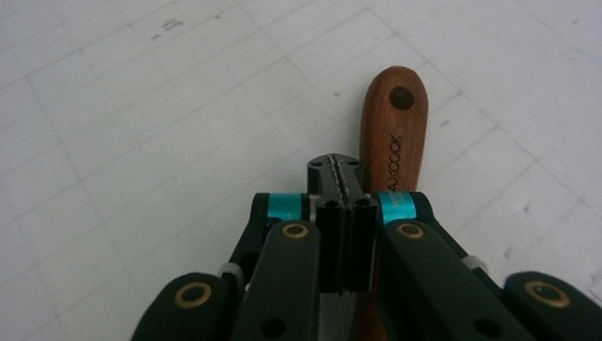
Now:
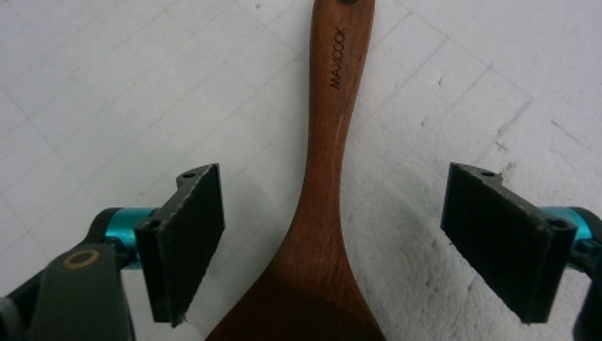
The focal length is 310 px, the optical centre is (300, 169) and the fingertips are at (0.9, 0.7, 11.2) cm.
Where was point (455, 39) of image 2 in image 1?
[542, 162]
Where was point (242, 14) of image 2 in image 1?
[319, 101]
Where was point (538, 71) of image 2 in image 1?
out of view
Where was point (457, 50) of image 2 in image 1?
[546, 176]
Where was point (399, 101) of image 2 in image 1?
[481, 225]
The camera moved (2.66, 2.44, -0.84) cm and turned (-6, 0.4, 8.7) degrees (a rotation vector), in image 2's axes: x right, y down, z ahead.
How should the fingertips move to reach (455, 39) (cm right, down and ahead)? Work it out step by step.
In image 1: (542, 162)
Lens distortion: small
Without the rotation = (542, 162) rotated by (6, -0.4, -8.7) degrees = (536, 93)
Parallax in x = 536 − 455 = 81 px
Pixels from centre = 536 − 300 = 236 px
Depth = (focal length × move right − pixels from centre × move ahead) ÷ parallax = (310 × 2.66 − 236 × (-0.84)) ÷ 81 = (824.6 − (-198.24)) ÷ 81 = 1022.84 ÷ 81 = 12.6 cm
Right of the camera = (x − centre x) × depth ÷ focal length = (455 − 300) × 12.6 ÷ 310 = 6.3 cm
Down from the camera = (y − centre y) × depth ÷ focal length = (39 − 169) × 12.6 ÷ 310 = -5.3 cm
From the fingertips = (right, down, depth) − fingertips = (6.3, -5.3, 12.6) − (0.9, 0.7, 11.2) = (5.4, -6.0, 1.4) cm
Would closing now pinch that exact spot? no
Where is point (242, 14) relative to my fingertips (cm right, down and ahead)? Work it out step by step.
In image 1: (319, 101)
Lens distortion: small
Without the rotation = (319, 101) rotated by (6, -0.4, -8.7) degrees = (304, 64)
Parallax in x = 304 − 242 = 62 px
Pixels from centre = 304 − 300 = 4 px
Depth = (focal length × move right − pixels from centre × move ahead) ÷ parallax = (310 × 2.66 − 4 × (-0.84)) ÷ 62 = (824.6 − (-3.36)) ÷ 62 = 827.96 ÷ 62 = 13.4 cm
Right of the camera = (x − centre x) × depth ÷ focal length = (242 − 300) × 13.4 ÷ 310 = -2.5 cm
Down from the camera = (y − centre y) × depth ÷ focal length = (14 − 169) × 13.4 ÷ 310 = -6.7 cm
From the fingertips = (right, down, depth) − fingertips = (-2.5, -6.7, 13.4) − (0.9, 0.7, 11.2) = (-3.4, -7.4, 2.2) cm
Would closing now pinch that exact spot? no
